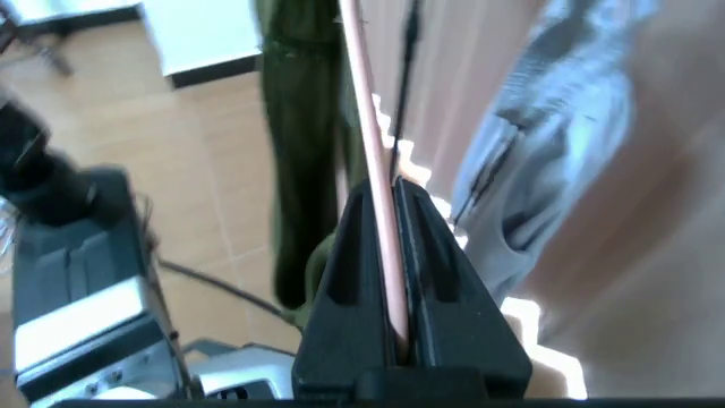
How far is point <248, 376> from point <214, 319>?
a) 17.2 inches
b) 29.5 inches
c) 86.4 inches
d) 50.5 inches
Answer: a
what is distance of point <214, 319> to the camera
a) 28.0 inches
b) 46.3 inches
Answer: b
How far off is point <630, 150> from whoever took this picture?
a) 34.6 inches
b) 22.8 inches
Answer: b
